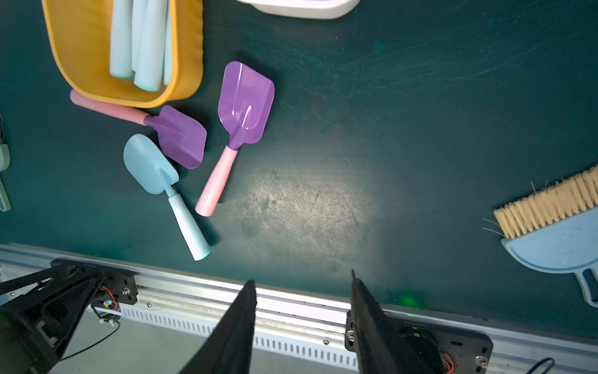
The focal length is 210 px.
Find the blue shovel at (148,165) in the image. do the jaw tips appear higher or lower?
Lower
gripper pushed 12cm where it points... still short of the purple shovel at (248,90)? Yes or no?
Yes
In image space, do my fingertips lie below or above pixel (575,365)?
Above
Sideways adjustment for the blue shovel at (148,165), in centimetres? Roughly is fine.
24cm to the left
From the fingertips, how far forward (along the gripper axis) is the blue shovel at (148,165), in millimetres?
233mm
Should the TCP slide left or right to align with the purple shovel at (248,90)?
Left
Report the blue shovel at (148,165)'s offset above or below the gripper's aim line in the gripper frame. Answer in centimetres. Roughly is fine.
4cm down
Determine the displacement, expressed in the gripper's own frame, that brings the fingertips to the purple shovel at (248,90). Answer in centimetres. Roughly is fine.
7cm to the left, 6cm up, 22cm forward
